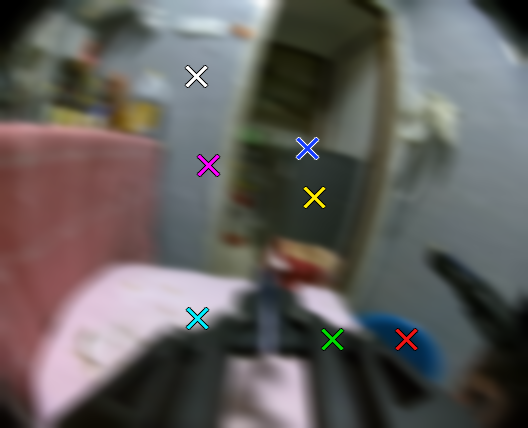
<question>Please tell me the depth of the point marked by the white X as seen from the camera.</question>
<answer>21.2 inches</answer>
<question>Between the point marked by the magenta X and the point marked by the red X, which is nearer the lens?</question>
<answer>the point marked by the red X</answer>
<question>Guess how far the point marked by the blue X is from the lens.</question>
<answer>41.3 inches</answer>
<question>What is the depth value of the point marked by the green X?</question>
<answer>2.4 inches</answer>
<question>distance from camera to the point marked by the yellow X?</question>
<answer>45.3 inches</answer>
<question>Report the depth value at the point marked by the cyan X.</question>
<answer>10.0 inches</answer>
